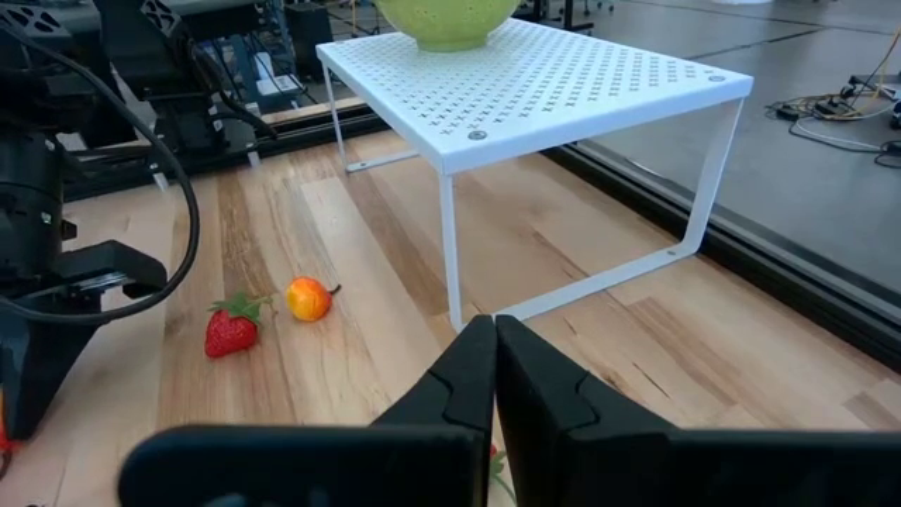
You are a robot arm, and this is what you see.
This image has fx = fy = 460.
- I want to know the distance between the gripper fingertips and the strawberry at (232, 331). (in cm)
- Approximately 25.1 cm.
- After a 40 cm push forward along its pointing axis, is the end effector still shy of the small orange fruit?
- No.
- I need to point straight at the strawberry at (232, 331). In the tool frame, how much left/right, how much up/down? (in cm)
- Left by 15.8 cm, down by 9.9 cm.
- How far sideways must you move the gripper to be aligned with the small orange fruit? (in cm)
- Left by 11.5 cm.
